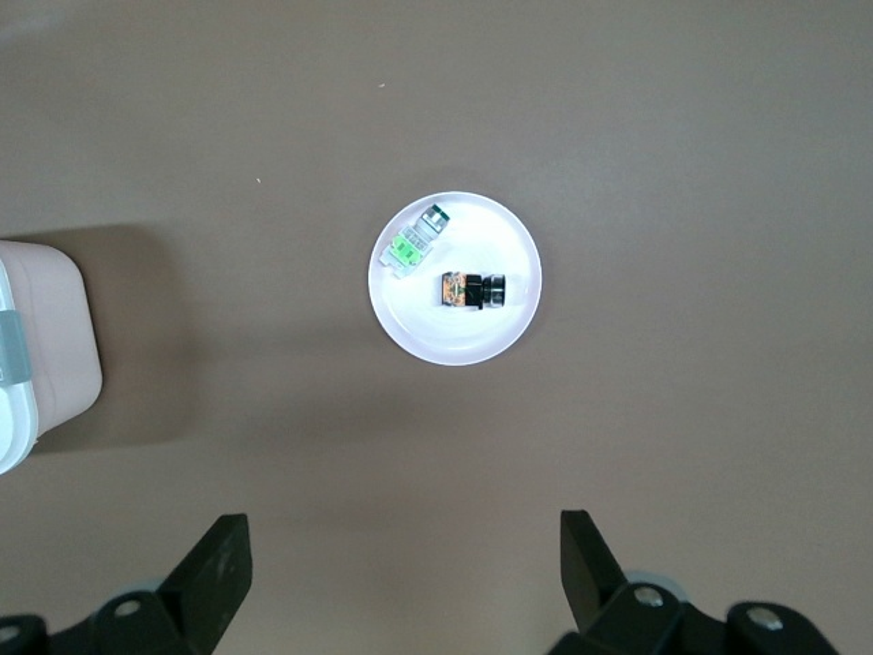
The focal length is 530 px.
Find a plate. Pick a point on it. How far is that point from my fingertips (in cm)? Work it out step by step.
Where the fingertips would meet: at (404, 521), depth ≈ 16.4 cm
Plate: at (486, 242), depth ≈ 57.0 cm
Forward = object depth − fingertip depth = 57.0 − 16.4 = 40.6 cm
Right of the fingertips ≈ 6.1 cm
Down from the fingertips ≈ -15.4 cm
Total distance = √(forward² + right² + down²) = √(40.6² + 6.1² + (-15.4)²) = 43.8 cm
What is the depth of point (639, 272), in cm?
56.7
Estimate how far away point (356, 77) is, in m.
0.554
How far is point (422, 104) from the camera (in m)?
0.555
